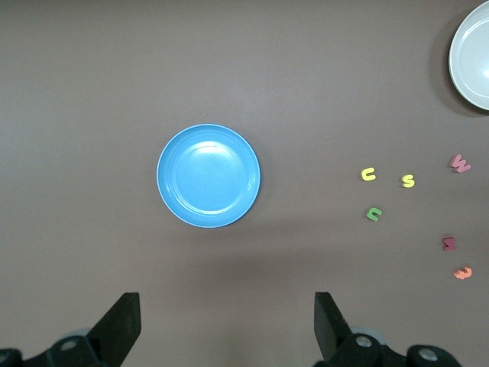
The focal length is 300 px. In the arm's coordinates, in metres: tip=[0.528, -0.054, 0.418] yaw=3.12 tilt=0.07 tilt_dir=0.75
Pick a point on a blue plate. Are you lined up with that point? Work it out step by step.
Blue plate: pixel (208, 171)
Spot straight below the gripper: (252, 190)
Gap right in the image: about -0.086 m
Gap up in the image: about 0.036 m
Image right, in the arm's axes = (cos(yaw), sin(yaw)) = (cos(3.12), sin(3.12)) = (-1.000, 0.022)
Image up, in the arm's axes = (-sin(yaw), cos(yaw)) = (-0.022, -1.000)
Move = gap right * image right + gap up * image up = -0.086 * (-1.000, 0.022) + 0.036 * (-0.022, -1.000) = (0.085, -0.038) m
Goal = tip + move = (0.528, -0.054) + (0.085, -0.038) = (0.613, -0.092) m
Distance to move = sqrt(0.085^2 + (-0.038)^2) = 0.093 m
Lined up (within 0.02 m)? 0.093 >= 0.02, so no
